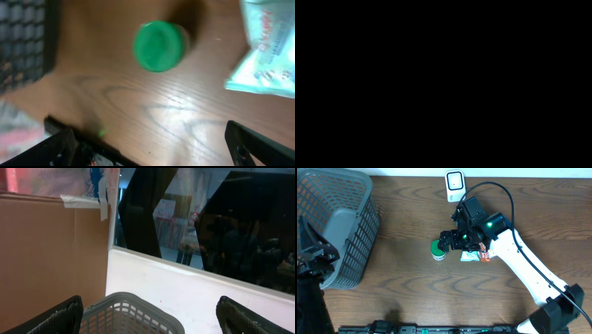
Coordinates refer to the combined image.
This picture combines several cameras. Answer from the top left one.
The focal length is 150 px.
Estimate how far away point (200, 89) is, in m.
0.256
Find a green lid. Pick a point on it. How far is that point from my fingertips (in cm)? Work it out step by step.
Where the fingertips would meet: at (145, 137), depth ≈ 9.5 cm
Green lid: at (158, 46), depth ≈ 18.3 cm
Forward = object depth - fingertip depth = 18.3 - 9.5 = 8.8 cm
Right of the fingertips ≈ 1.5 cm
Down from the fingertips ≈ -7.9 cm
Total distance = sqrt(forward^2 + right^2 + down^2) = sqrt(8.8^2 + 1.5^2 + (-7.9)^2) = 11.9 cm
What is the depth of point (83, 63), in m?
0.367
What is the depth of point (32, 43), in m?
0.334
